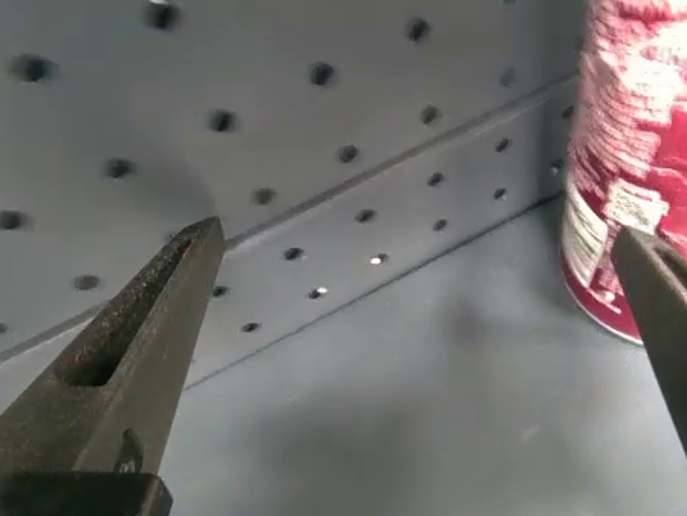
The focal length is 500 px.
distance from camera to pixel (305, 460) = 16 centimetres
depth to pixel (237, 124) = 12 centimetres
distance from camera to pixel (470, 362) = 17 centimetres
nearest to cam (pixel (293, 501)|pixel (476, 40)) = pixel (476, 40)
more distant of pixel (341, 51) / pixel (329, 311) = pixel (329, 311)
dist pixel (237, 124) to pixel (329, 311) = 9 centimetres
